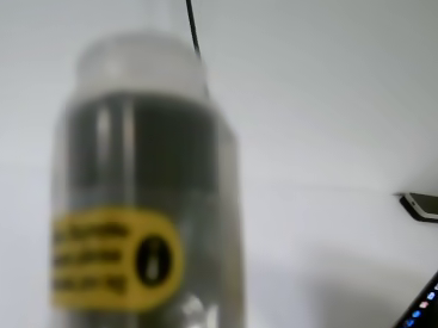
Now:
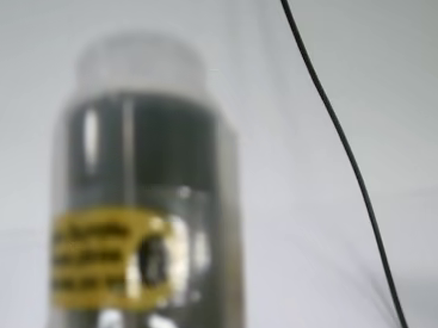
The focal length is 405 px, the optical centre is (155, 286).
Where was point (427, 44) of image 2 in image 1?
[311, 69]
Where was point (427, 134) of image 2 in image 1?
[298, 140]
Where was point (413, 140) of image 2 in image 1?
[286, 143]
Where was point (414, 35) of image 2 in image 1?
[301, 59]
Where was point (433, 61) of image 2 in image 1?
[313, 83]
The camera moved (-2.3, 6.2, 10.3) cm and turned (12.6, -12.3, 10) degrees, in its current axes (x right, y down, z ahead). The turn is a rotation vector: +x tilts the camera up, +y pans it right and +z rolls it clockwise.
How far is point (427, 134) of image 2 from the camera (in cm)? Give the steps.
Match in image 1: (298, 140)
Lens distortion: small
With the camera's turn undone = (298, 140) rotated by (-12.6, 12.3, -10) degrees = (370, 195)
Disparity in y = 195 − 134 = 61 px
Pixels from centre = 195 − 286 = -91 px
Depth = (focal length × move down − pixels from centre × move ahead) / disparity = (405 × 6.2 − (-91) × 10.3) / 61 = (2511 − (-937.3)) / 61 = 3448.3 / 61 = 56.5 cm
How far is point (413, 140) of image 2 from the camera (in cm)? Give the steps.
Match in image 1: (286, 143)
Lens distortion: small
With the camera's turn undone = (286, 143) rotated by (-12.6, 12.3, -10) degrees = (358, 201)
Disparity in y = 201 − 140 = 61 px
Pixels from centre = 201 − 286 = -85 px
Depth = (focal length × move down − pixels from centre × move ahead) / disparity = (405 × 6.2 − (-85) × 10.3) / 61 = (2511 − (-875.5)) / 61 = 3386.5 / 61 = 55.5 cm
